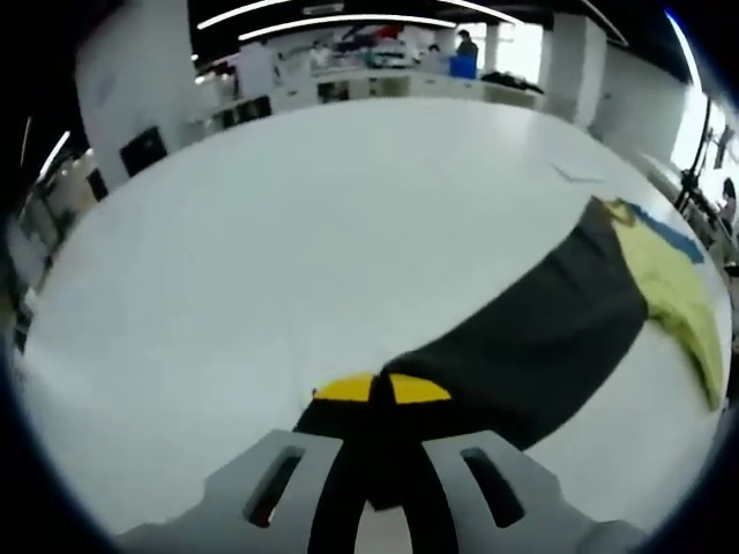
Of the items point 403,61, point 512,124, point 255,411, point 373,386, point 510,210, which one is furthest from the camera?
point 403,61

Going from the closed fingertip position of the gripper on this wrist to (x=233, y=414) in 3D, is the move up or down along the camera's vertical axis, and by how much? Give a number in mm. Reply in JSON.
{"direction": "down", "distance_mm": 40}

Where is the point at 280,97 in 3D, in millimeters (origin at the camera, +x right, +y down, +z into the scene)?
(-756, -1325, 1410)

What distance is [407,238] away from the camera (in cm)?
21.3

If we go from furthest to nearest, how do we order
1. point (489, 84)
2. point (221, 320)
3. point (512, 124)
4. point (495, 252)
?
1. point (489, 84)
2. point (512, 124)
3. point (495, 252)
4. point (221, 320)

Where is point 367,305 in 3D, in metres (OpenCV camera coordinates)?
(-0.008, 0.023, 0.169)

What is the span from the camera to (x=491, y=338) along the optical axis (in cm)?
14.7

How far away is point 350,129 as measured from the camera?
0.426 metres

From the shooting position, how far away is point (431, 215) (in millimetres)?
233

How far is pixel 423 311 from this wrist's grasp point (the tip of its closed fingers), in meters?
0.057

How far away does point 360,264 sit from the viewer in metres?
0.194

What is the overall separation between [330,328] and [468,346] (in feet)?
0.297

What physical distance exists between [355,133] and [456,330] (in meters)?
0.405

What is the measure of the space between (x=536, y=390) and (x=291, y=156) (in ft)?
1.400

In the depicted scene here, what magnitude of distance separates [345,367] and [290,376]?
0.036m

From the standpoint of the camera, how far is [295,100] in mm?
1470

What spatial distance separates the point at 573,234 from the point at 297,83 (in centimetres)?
201.3

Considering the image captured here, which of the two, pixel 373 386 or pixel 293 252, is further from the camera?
pixel 293 252

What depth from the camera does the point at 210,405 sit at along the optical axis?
0.117 m

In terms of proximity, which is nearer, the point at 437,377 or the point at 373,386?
the point at 373,386

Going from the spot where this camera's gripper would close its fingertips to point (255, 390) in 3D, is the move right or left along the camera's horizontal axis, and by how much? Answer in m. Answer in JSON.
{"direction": "left", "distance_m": 0.076}

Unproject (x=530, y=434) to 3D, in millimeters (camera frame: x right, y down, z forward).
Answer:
(90, 97, 101)

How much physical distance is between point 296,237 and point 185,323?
5.17 inches

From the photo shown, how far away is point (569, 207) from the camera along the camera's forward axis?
0.254 metres

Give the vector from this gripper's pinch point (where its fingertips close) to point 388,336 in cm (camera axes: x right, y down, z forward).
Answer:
(0.8, -0.9, 2.9)

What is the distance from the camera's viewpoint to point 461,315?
0.528 feet

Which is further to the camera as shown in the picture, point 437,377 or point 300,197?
point 300,197
